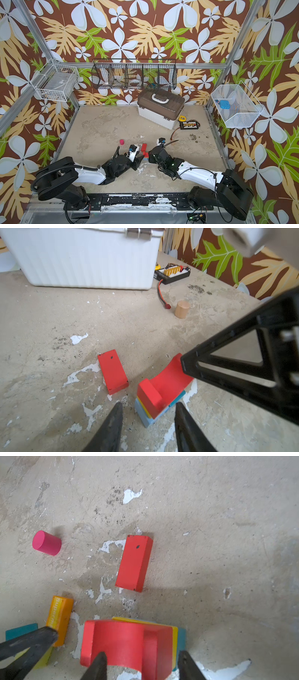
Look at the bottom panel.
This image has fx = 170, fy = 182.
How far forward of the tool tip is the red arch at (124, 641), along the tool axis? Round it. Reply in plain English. 1 in ahead.
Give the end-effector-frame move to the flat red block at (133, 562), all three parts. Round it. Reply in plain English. You'd move 0 in to the left, 0 in up and 4 in forward.
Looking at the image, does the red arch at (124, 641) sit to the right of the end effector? nope
